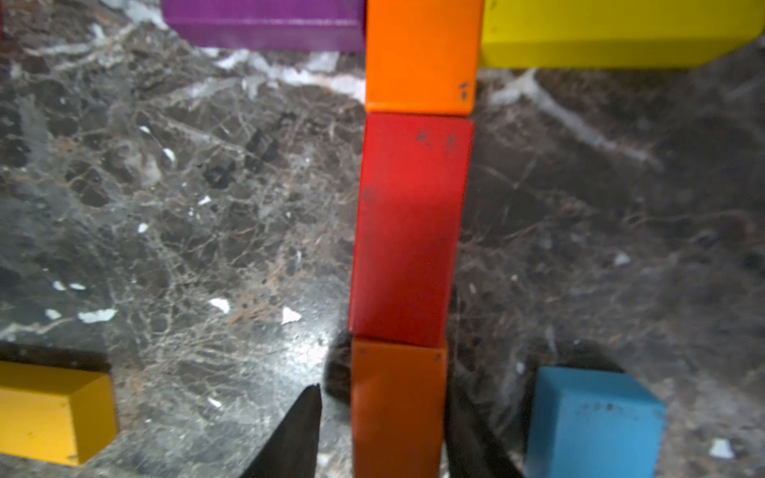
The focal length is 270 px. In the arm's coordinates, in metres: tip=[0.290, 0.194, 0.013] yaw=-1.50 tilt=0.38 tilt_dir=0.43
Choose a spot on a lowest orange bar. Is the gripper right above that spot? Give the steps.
Lowest orange bar: at (396, 439)
Going straight down, the gripper lands at: (380, 398)
Offset right in the picture ≈ 0.007 m
Offset up in the picture ≈ -0.004 m
Picture right, in the arm's axes = (cos(yaw), sin(yaw)) = (cos(-1.50), sin(-1.50)) = (0.071, -0.997)
Picture up, in the arm's axes = (-sin(yaw), cos(yaw)) = (0.997, 0.071)
Move = offset right × picture right + offset up × picture up = 0.007 × (0.071, -0.997) + (-0.004) × (0.997, 0.071) = (-0.003, -0.007) m
Target = tip + move = (0.290, 0.194) + (-0.003, -0.007) = (0.287, 0.187) m
Length of the move = √((-0.003)² + (-0.007)²) = 0.008 m
Lined up (within 0.02 m)? 0.008 < 0.02, so yes
